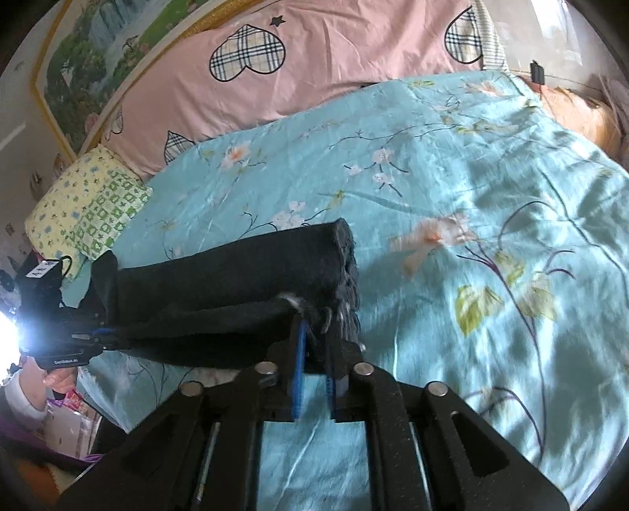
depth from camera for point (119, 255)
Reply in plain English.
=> About 532 millimeters from the camera.
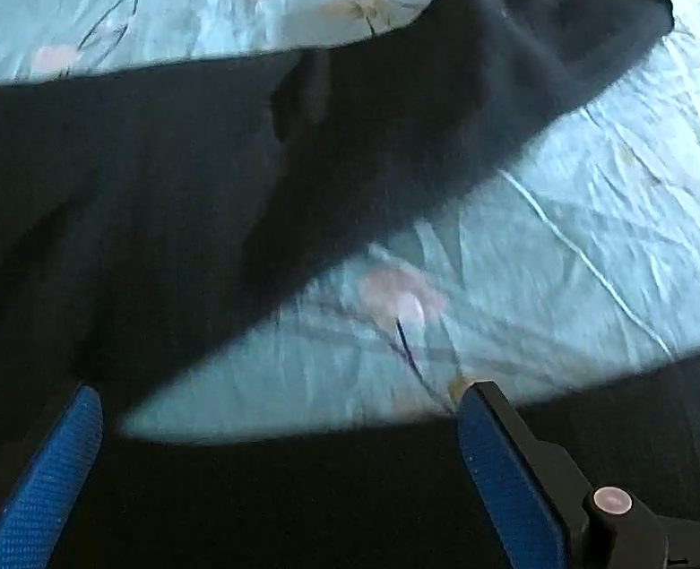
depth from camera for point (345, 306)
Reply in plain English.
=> About 210 millimeters from the camera.
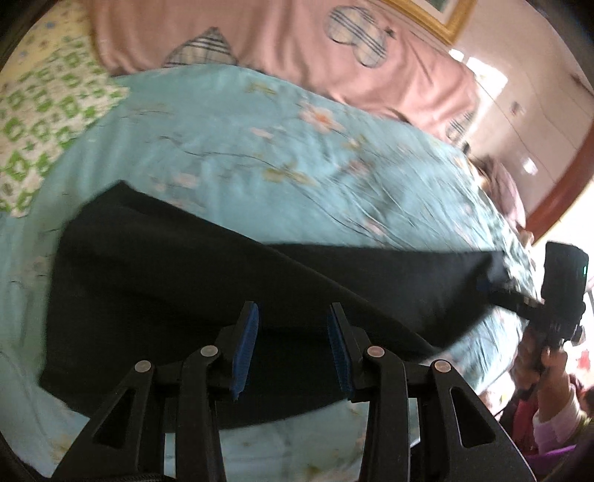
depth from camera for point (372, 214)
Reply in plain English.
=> About 329 millimeters from the camera.
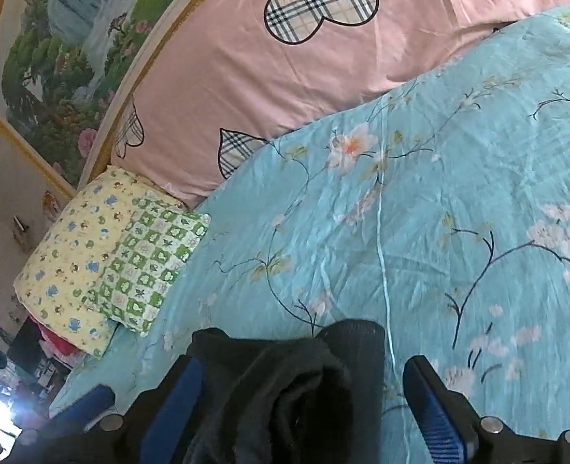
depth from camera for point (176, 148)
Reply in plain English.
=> About 775 millimeters from the camera.
